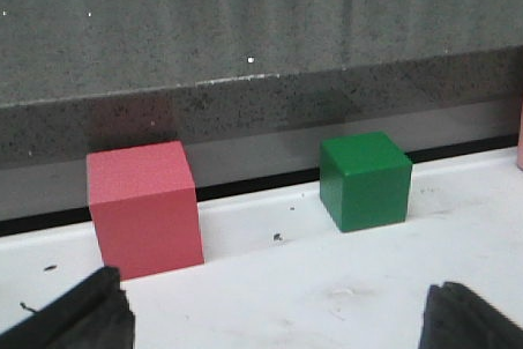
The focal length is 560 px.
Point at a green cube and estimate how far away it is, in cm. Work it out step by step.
Location: (364, 169)
Opposite edges: (359, 135), (372, 227)
Size in pixels = √((372 - 359)² + (227 - 135)²) = 93 px
Real size ≈ 6.5 cm
Depth = focal length × real size / size in pixels = 560 × 6.5 / 93 = 39.1 cm
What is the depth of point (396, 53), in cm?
41.6
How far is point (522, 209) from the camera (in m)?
0.407
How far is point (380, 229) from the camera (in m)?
0.389
